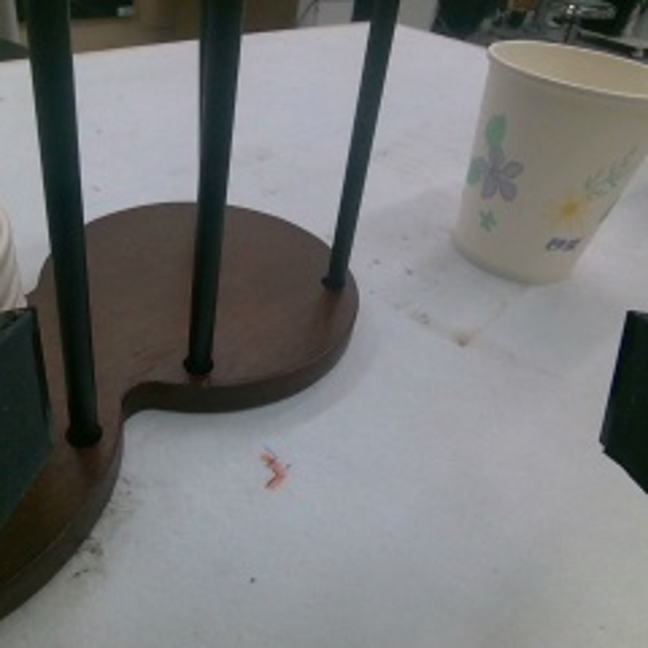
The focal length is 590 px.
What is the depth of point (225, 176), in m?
0.129
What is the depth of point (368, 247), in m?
0.255
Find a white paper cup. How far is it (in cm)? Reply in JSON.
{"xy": [581, 103], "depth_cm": 19.6}
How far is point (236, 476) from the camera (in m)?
0.151
